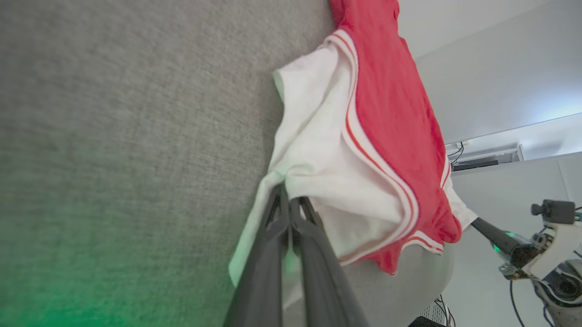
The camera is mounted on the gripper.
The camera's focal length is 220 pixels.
(1) Which is the far one, the surface at 304,163 or the surface at 158,315?
Solution: The surface at 304,163, I'd say.
(2) What's the 3D distance the surface at 190,23 to the surface at 356,101? I need it in mm. A rough figure will do.
Solution: Best guess: 92 mm.
(3) Is the surface at 190,23 or the surface at 279,111 the nearer one?
Solution: the surface at 190,23
(4) Camera distance of the surface at 112,176? I need it in mm. A rough figure will do.
Solution: The depth is 61 mm.
(5) How far away does the surface at 473,79 sit from the point where this was shot? I need it in mm. A rough figure will do.
Solution: I'd say 862 mm.
